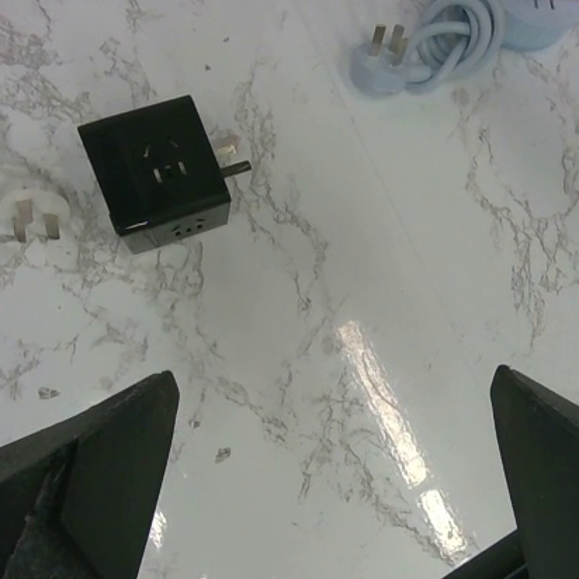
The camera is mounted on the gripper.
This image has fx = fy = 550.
Operator: Would you say the plug located at column 159, row 173 is less than 0.094 m from the gripper's fingertips? (yes/no)
Robot: no
